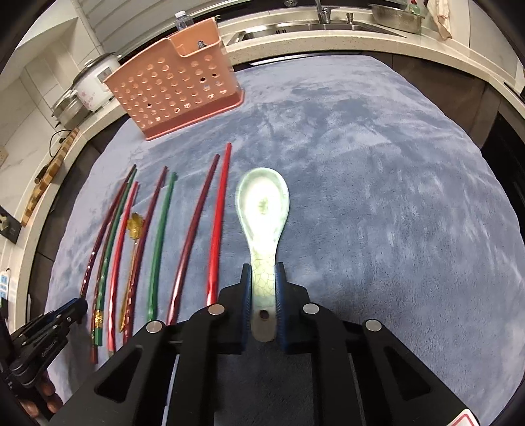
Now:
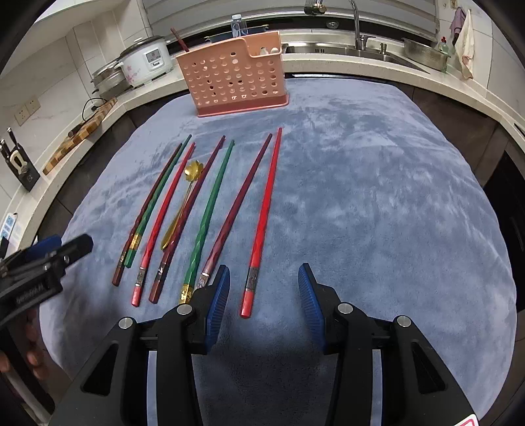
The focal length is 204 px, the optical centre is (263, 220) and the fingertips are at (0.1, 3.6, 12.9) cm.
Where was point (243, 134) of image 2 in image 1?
[187, 160]
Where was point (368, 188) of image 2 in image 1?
[354, 224]
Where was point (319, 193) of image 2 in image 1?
[284, 248]
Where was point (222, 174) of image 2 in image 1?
[164, 228]
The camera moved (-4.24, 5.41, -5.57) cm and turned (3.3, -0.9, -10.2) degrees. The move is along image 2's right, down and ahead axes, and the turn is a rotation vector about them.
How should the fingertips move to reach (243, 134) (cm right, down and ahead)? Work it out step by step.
In image 1: (187, 160)
Lens distortion: too large to triangulate
Depth ≈ 27.6 cm
Right of the camera ≈ -2.9 cm
Down from the camera ≈ -12.5 cm
Offset = (right, down, depth) − fingertips = (-2.9, -12.5, 27.6) − (0.1, 3.6, 12.9) = (-3.0, -16.1, 14.7) cm
Would closing now pinch that exact spot? no
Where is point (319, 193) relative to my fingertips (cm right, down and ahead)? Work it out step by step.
In image 1: (284, 248)
Lens distortion: small
Corrected for the turn = (284, 248) rotated by (-3.3, 0.9, 10.2) degrees = (281, 264)
Parallax in y = 264 − 193 = 71 px
Pixels from centre = 264 − 220 = 44 px
Depth = (focal length × move down − pixels from centre × move ahead) / parallax = (204 × 5.41 − 44 × (-5.57)) / 71 = (1103.64 − (-245.08)) / 71 = 1348.72 / 71 = 19.0 cm
Right of the camera ≈ 5.4 cm
Down from the camera ≈ -2.5 cm
Offset = (right, down, depth) − fingertips = (5.4, -2.5, 19.0) − (0.1, 3.6, 12.9) = (5.3, -6.1, 6.1) cm
Would closing now pinch that exact spot? no
